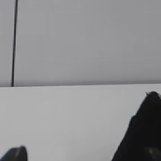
Compare the depth of the point at [134, 32] and the point at [106, 160]. Which is farther? Of the point at [134, 32] and the point at [106, 160], the more remote from the camera is the point at [134, 32].
distance camera the point at [81, 68] In camera coordinates, the point at [81, 68] has a depth of 0.572 metres.
How far into the scene is the point at [143, 74], counting from the camera? From the look of it, the point at [143, 74] is 0.606 metres from the camera.
So how far away from us is the point at [78, 36] in this picture? The point at [78, 36] lies at roughly 0.544 metres from the camera.
